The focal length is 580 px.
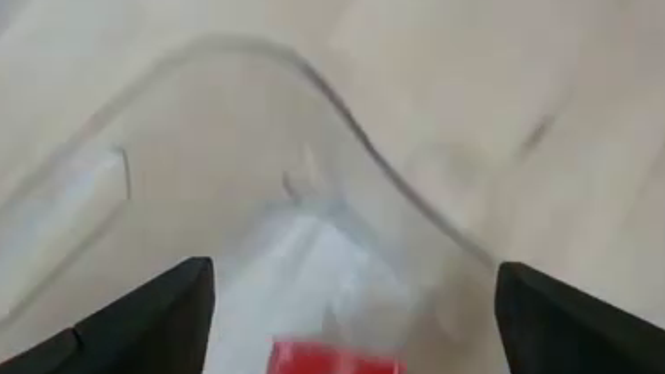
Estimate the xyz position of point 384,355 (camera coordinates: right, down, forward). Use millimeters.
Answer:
(20, 65, 224)

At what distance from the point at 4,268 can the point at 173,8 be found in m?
0.141

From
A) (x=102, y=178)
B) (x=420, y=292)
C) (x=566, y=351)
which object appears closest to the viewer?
(x=566, y=351)

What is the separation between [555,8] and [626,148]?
68 millimetres

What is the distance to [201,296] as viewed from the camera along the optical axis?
97 mm

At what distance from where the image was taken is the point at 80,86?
0.263 m

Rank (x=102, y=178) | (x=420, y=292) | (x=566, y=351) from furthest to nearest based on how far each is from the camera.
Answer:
(x=102, y=178) > (x=420, y=292) > (x=566, y=351)

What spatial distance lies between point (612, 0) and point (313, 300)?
0.179 metres

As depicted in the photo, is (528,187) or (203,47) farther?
(203,47)

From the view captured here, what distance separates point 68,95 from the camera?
26.3 centimetres

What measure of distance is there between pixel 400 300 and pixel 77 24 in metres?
0.200

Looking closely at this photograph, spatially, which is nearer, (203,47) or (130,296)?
(130,296)

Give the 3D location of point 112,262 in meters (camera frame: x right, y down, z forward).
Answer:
(-0.094, 0.032, 0.241)

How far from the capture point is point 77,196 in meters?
0.250

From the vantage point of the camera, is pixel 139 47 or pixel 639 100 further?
pixel 139 47

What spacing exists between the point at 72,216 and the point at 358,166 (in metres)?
0.128

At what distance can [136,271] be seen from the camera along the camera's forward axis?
24.0cm

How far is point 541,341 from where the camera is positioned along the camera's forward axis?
0.090m

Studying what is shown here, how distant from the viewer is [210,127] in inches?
9.96

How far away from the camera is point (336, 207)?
0.786 feet

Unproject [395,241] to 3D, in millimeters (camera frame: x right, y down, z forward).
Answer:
(25, 22, 234)

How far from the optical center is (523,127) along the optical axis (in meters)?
0.241

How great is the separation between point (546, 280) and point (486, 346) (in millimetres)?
133
